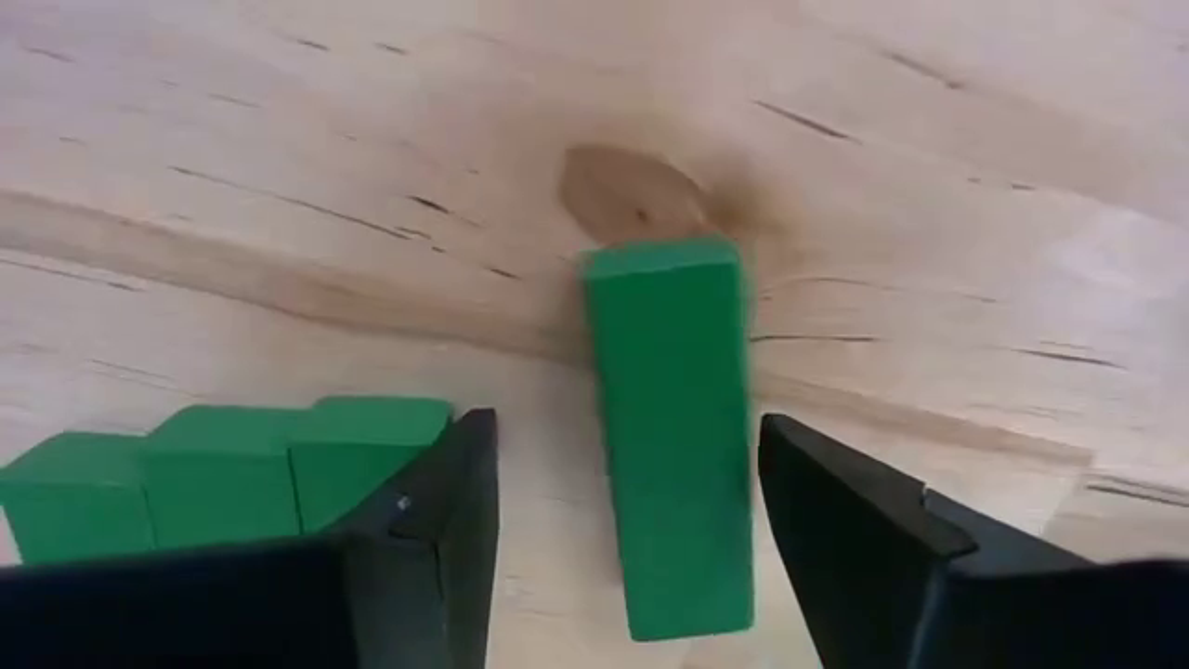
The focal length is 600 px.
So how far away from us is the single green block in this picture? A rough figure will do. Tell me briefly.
Depth: 10 cm.
